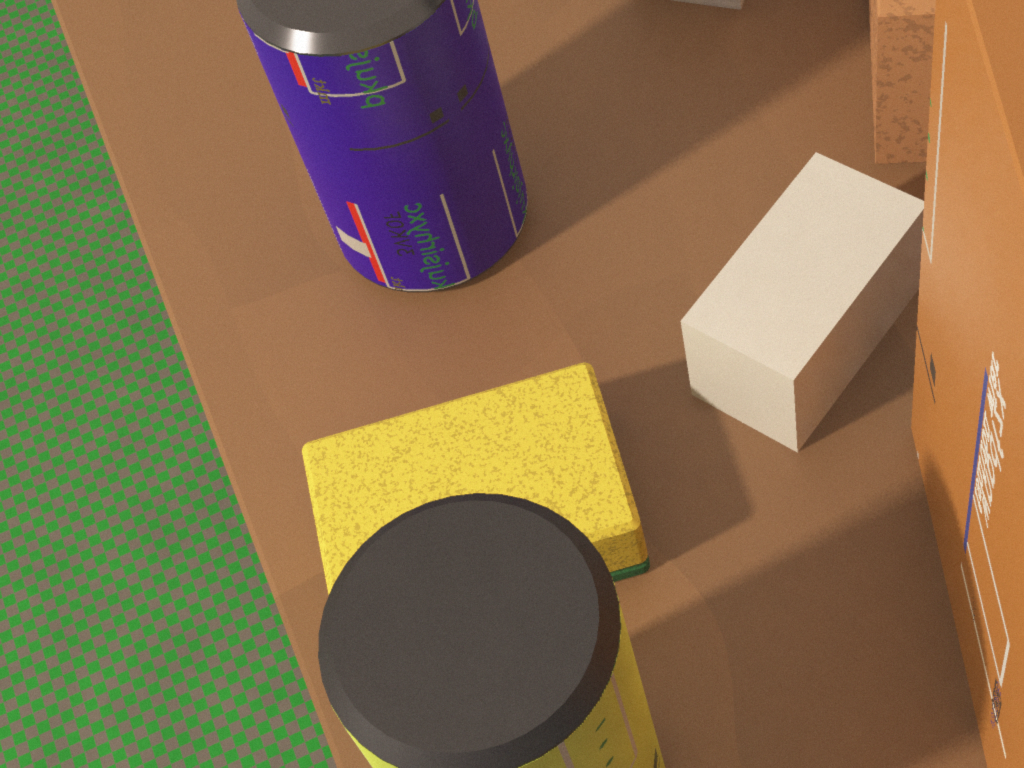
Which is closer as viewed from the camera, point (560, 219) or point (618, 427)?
point (618, 427)

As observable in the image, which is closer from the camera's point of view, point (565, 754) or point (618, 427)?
point (565, 754)

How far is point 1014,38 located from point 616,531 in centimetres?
19.8

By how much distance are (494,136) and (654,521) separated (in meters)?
0.127

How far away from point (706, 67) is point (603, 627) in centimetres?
29.1

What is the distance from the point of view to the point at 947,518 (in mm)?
452

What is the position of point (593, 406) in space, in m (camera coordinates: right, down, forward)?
(0.024, 0.007, 0.490)

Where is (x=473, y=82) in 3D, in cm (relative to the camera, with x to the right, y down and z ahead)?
(-1.1, -8.8, 49.6)

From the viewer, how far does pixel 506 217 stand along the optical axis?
547 millimetres

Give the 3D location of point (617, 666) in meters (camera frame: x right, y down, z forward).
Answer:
(0.022, 0.059, 0.356)

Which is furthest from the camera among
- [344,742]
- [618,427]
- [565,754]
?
[618,427]

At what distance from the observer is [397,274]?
548mm

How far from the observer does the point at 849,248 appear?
49.1cm

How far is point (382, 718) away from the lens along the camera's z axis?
351 mm

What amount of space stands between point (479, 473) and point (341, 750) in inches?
3.45

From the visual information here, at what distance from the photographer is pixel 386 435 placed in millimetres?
496

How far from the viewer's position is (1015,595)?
1.192ft

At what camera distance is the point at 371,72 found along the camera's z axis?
46.7 cm

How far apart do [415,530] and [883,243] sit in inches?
7.43

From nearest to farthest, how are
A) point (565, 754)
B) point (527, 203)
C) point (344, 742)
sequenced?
point (565, 754), point (344, 742), point (527, 203)

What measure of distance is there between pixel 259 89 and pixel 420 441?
0.191 metres

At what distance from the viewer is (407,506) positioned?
0.483 meters

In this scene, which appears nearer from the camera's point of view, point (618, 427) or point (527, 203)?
point (618, 427)
